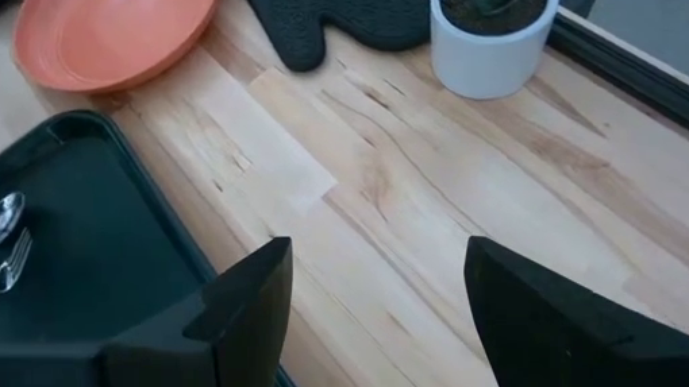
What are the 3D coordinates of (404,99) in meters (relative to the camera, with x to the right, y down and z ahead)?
(0.056, -0.088, 0.406)

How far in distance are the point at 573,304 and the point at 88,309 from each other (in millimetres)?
403

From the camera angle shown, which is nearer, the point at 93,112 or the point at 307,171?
the point at 307,171

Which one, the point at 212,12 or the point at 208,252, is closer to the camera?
the point at 208,252

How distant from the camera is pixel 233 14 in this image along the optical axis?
0.48m

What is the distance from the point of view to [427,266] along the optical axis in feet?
1.13

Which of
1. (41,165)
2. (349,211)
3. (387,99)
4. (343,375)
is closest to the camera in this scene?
(343,375)

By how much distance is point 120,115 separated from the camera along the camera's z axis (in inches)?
17.86

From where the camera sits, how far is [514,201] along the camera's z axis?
0.35m

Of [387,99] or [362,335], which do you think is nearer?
[362,335]

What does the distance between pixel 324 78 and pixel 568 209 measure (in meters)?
0.25

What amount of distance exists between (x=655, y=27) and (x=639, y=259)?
136.5 centimetres

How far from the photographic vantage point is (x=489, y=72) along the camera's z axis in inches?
14.01

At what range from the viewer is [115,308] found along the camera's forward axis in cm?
36.9

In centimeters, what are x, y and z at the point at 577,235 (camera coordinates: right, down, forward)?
(17.6, 3.2, 33.5)

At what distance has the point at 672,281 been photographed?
31.3cm

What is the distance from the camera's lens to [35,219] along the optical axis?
16.41 inches

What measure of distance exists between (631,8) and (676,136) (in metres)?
1.32

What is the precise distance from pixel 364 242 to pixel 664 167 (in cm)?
24.1

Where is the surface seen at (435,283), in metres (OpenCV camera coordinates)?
(0.069, 0.069, 0.338)

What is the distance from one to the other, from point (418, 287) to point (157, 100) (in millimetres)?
326

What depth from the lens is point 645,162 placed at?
34.8 cm

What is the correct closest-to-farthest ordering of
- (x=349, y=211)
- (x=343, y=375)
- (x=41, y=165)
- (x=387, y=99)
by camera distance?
(x=343, y=375) → (x=349, y=211) → (x=387, y=99) → (x=41, y=165)
